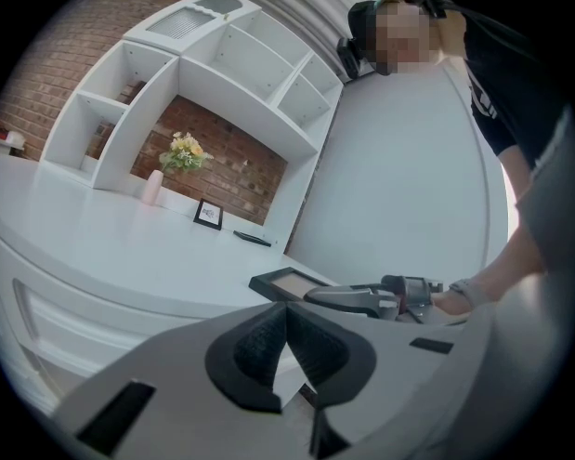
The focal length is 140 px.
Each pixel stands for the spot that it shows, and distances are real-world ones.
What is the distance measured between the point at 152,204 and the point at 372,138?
121.8 cm

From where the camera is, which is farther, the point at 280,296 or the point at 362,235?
the point at 362,235

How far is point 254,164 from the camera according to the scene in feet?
2.46

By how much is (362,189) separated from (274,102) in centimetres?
62.1

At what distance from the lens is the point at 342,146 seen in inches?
37.00

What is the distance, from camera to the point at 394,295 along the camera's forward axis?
0.466ft

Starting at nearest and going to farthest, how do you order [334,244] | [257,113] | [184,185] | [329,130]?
[257,113]
[184,185]
[334,244]
[329,130]

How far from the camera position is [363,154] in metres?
0.78

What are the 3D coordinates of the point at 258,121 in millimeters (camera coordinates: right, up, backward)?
(-122, 473, -513)

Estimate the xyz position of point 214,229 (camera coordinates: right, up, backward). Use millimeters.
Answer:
(-280, 4, -497)

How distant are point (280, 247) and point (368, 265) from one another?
41.9cm

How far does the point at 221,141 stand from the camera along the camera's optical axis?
2.026ft

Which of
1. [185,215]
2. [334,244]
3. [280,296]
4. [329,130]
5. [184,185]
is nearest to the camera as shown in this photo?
[280,296]

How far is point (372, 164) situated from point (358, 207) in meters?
0.29

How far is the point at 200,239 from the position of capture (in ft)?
0.95

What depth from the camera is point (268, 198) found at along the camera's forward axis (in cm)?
85.6

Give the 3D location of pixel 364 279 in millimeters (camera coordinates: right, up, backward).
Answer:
(361, -229, -591)

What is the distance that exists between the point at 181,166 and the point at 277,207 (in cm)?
46.7

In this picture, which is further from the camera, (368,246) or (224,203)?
(224,203)

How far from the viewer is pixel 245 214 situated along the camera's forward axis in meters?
0.79

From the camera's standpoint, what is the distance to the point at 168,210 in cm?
44.4

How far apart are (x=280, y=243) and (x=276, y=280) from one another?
1.390ft

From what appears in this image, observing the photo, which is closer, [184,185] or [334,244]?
[184,185]
